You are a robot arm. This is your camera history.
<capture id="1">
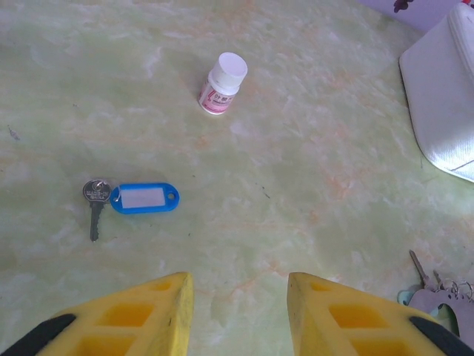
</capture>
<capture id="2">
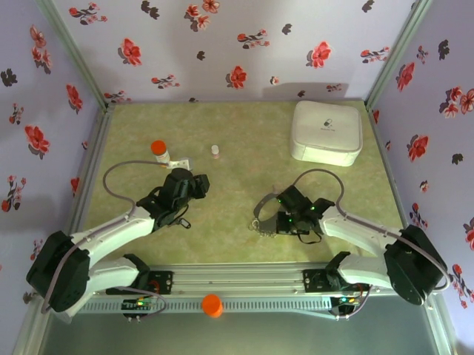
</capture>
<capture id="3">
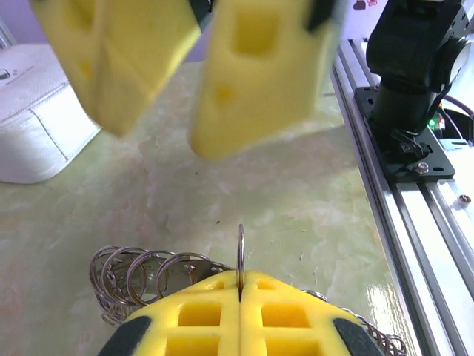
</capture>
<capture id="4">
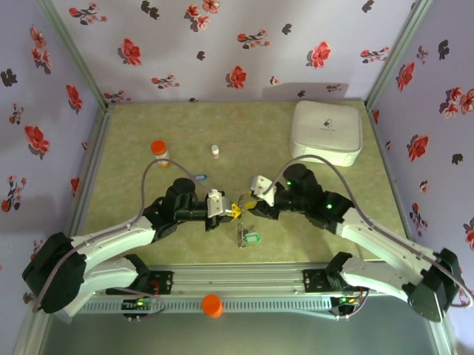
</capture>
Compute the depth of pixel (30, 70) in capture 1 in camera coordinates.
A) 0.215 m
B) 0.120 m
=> A
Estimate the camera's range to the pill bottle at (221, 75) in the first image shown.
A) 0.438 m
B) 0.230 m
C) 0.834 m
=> B
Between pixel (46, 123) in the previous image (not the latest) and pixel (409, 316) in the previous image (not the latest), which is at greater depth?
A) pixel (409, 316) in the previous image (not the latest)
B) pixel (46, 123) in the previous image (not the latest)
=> B
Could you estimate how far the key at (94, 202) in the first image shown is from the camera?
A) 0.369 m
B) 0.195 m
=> B
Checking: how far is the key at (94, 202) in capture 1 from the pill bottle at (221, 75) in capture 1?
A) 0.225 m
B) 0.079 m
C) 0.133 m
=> C
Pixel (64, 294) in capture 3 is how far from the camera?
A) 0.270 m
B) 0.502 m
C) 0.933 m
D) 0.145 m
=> A
